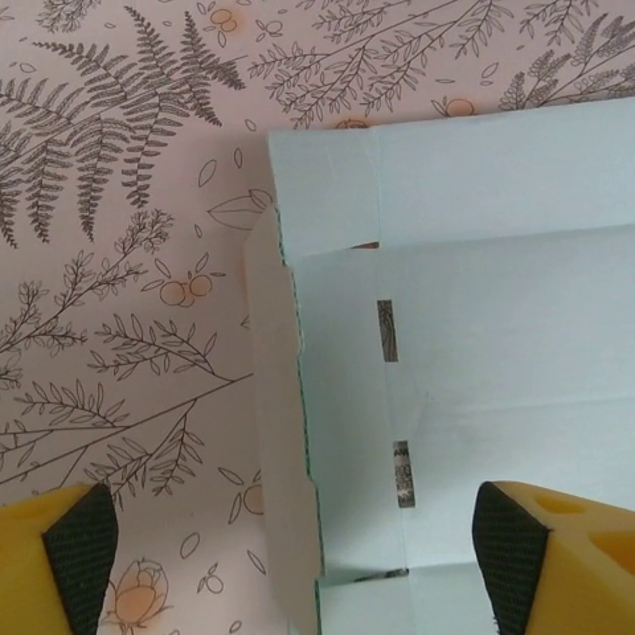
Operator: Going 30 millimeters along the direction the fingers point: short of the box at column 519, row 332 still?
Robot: Yes.
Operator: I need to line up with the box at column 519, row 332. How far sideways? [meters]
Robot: right: 0.077
